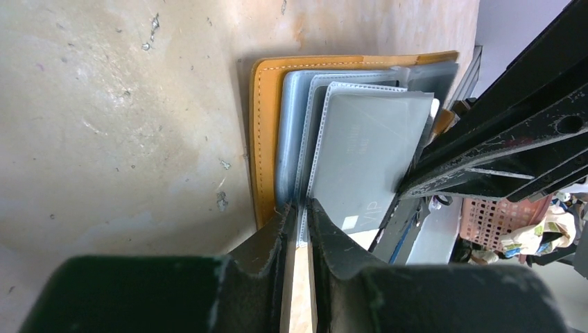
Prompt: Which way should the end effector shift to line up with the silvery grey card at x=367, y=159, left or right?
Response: Right.

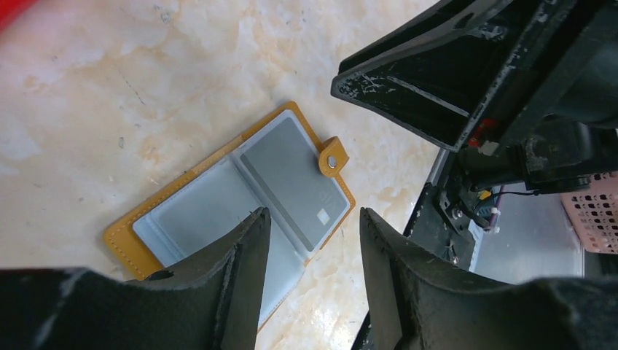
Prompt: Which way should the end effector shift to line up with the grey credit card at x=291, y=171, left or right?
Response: Left.

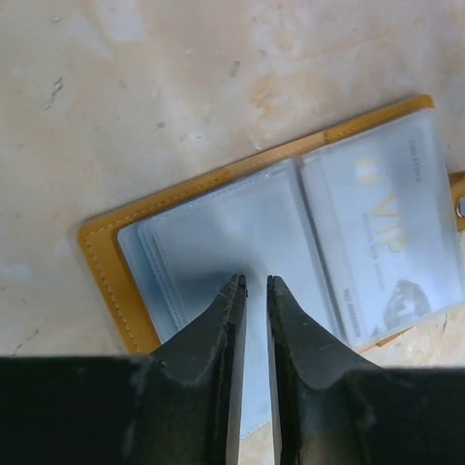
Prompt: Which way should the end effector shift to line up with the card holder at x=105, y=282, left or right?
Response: Left.

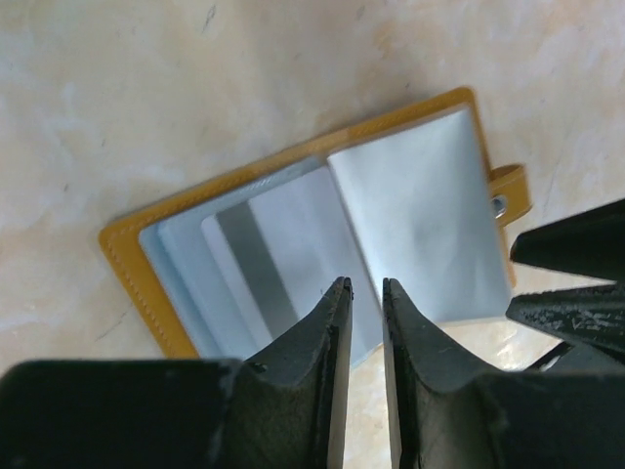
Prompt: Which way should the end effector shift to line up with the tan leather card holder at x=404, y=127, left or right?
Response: Right.

